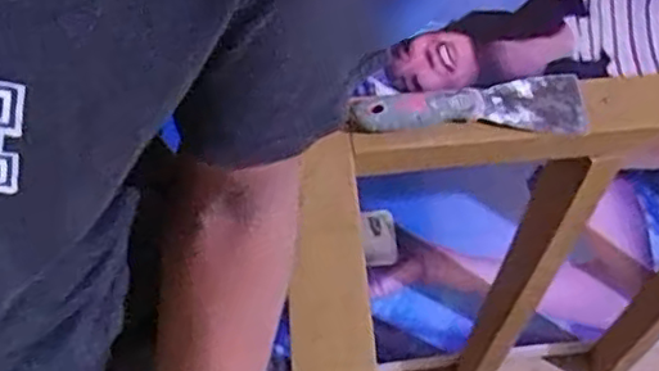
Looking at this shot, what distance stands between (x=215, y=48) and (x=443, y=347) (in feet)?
4.09

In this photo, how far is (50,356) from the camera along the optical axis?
0.42m

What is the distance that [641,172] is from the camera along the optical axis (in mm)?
1726

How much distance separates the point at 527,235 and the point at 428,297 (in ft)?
1.91

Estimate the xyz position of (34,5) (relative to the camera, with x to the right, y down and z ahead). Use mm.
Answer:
(-85, -52, 233)

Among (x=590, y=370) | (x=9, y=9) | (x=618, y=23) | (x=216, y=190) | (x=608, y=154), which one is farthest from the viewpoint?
(x=618, y=23)

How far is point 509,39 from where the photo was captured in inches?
85.27

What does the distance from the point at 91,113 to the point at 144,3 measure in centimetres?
5.7

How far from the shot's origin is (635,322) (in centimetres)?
151.4

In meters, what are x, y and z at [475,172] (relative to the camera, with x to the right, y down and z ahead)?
(0.297, -0.026, 1.547)

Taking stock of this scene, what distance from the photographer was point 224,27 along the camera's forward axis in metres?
0.28

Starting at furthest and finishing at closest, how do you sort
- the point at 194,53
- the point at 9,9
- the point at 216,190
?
1. the point at 216,190
2. the point at 194,53
3. the point at 9,9

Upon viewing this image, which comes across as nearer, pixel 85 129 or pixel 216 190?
pixel 85 129

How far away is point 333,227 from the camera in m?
0.62

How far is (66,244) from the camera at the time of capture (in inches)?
14.94

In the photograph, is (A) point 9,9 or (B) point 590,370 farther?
(B) point 590,370

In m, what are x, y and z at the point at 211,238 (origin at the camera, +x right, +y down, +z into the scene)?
(-0.063, 0.028, 0.425)

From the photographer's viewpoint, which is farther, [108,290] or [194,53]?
[108,290]

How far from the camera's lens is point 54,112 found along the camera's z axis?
280 millimetres

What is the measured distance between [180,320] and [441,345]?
1083 mm

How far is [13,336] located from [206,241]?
10.3 cm

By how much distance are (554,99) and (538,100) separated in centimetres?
1.7

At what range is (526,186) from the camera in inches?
58.88
